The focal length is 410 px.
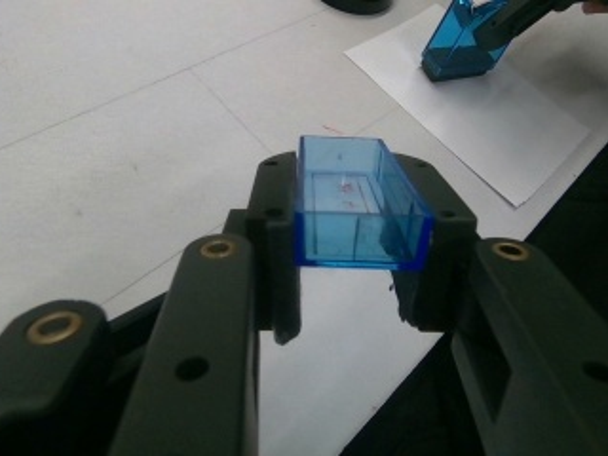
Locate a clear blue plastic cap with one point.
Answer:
(358, 202)

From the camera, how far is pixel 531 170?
254mm

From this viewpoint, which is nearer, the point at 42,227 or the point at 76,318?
the point at 76,318

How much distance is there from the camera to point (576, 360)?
0.052 metres

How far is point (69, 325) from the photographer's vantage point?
62mm

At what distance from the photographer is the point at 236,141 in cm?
22.2

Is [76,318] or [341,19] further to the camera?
[341,19]

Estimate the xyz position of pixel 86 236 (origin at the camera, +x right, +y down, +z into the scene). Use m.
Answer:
(-0.095, 0.004, 0.182)

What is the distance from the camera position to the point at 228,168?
0.699 ft

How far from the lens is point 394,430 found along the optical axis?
170mm

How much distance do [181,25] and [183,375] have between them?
0.837 feet

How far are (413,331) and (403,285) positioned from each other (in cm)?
10.4

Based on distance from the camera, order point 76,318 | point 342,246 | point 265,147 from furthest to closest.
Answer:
point 265,147 → point 342,246 → point 76,318

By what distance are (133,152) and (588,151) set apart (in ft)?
0.939

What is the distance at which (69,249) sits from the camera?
0.178 meters

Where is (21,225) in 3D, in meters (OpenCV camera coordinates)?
(-0.121, -0.001, 0.179)

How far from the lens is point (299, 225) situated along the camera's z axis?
85mm

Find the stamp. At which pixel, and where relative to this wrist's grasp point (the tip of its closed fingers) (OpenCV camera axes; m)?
(464,46), offset (0.093, -0.109, 0.146)

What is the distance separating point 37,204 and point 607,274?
0.309 metres
